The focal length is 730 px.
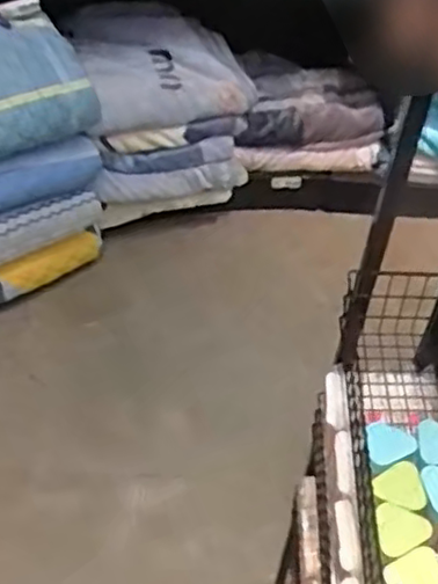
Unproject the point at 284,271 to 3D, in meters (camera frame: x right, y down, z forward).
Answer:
(0.195, -0.055, 2.181)

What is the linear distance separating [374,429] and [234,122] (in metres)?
1.44

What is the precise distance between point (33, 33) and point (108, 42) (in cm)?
34.9

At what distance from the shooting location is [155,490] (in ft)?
5.26

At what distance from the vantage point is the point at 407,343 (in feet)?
2.95

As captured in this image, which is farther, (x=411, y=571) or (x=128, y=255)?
(x=128, y=255)

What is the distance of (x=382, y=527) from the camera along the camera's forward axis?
64.1 centimetres

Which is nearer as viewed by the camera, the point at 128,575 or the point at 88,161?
the point at 128,575

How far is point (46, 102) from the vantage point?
5.369 ft

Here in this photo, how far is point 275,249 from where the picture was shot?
7.166 ft

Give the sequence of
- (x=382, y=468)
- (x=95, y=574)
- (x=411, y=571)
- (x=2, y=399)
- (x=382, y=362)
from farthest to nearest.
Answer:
(x=2, y=399)
(x=95, y=574)
(x=382, y=362)
(x=382, y=468)
(x=411, y=571)

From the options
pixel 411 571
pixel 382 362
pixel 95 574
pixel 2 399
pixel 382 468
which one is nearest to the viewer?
pixel 411 571

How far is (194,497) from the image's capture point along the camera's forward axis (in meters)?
1.62

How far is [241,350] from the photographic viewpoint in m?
1.93

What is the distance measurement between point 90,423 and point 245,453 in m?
0.38

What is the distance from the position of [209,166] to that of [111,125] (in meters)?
0.28

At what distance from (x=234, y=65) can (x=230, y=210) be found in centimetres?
38.8

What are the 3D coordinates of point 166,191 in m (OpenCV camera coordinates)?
(-0.141, -0.266, 2.064)

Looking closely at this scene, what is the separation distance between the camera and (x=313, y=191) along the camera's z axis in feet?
7.31

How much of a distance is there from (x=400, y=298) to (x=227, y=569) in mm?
861

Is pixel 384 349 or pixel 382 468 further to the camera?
pixel 384 349

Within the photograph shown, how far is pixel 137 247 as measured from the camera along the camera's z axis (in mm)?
2034

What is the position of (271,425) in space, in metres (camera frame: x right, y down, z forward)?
(0.132, 0.335, 1.793)
